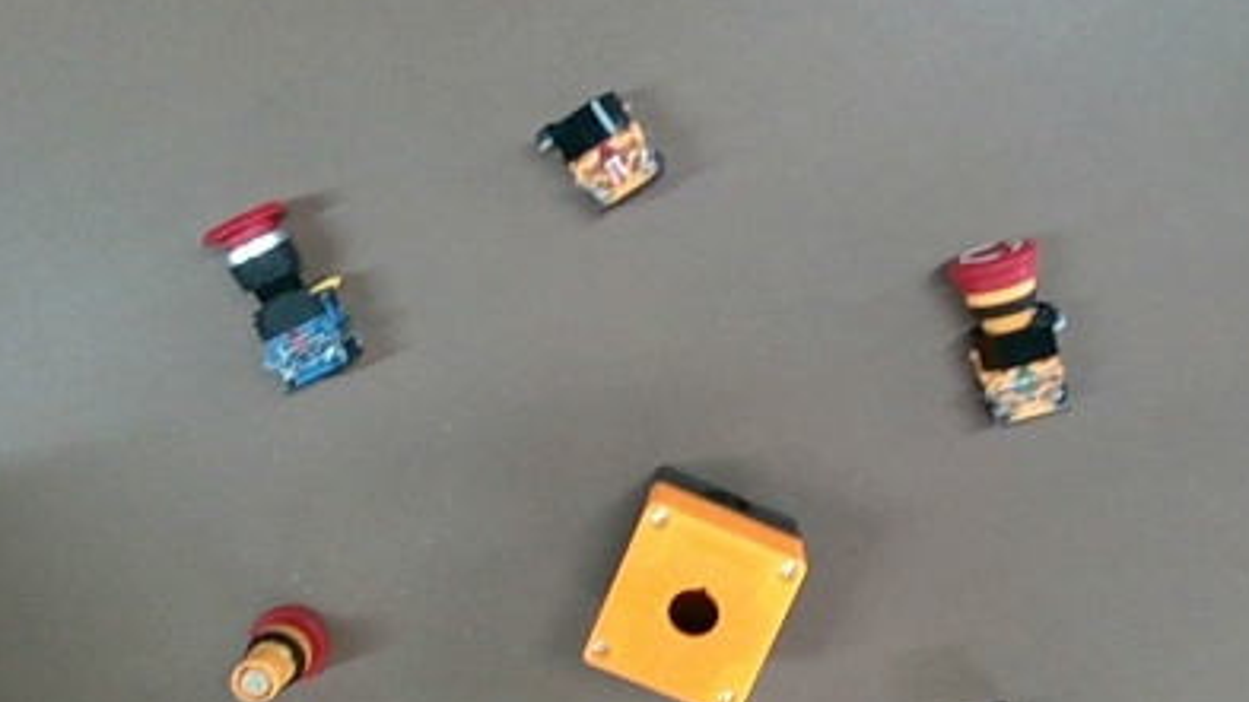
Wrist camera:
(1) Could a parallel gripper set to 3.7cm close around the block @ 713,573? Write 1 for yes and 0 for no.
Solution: 0
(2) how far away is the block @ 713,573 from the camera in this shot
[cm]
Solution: 51.5
